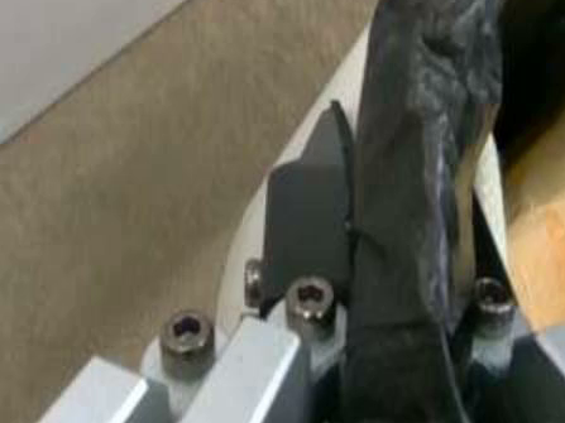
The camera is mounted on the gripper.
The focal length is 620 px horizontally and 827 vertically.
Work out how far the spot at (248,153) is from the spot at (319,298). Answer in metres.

Just about 0.409 metres.

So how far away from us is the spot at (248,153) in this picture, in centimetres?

It's about 50.6 centimetres away.

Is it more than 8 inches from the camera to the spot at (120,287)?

yes

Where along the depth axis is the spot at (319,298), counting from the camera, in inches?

Maybe 4.0 inches.

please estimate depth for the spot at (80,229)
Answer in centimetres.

Estimated at 46.9 centimetres.

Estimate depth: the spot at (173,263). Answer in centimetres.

Estimated at 47.9 centimetres.

